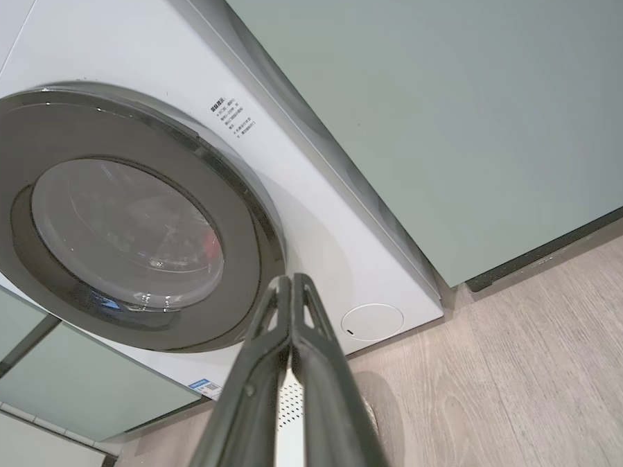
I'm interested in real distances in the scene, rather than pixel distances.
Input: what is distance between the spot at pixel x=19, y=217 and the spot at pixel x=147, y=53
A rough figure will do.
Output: Approx. 34 cm
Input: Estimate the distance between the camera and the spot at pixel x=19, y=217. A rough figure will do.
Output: Approx. 46 cm
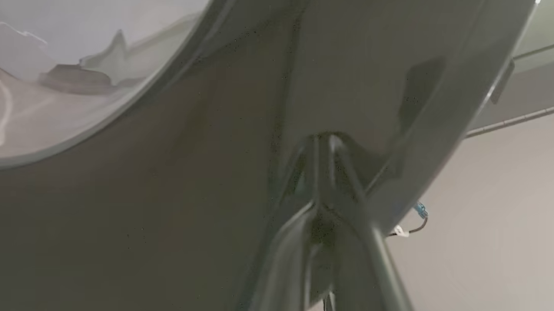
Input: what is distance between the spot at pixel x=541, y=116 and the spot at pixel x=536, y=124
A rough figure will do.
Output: Approx. 5 cm
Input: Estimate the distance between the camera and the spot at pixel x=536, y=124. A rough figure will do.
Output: Approx. 168 cm
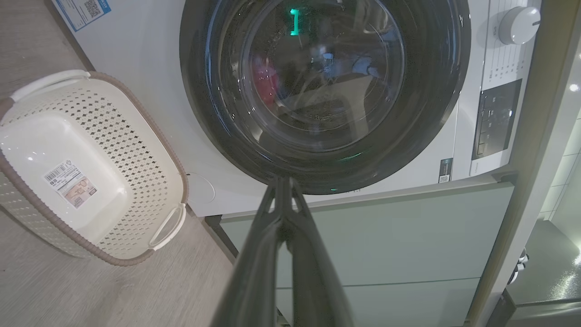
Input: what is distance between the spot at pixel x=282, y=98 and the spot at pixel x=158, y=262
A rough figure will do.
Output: Approx. 51 cm
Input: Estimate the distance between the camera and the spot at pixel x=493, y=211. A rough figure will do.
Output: Approx. 53 cm
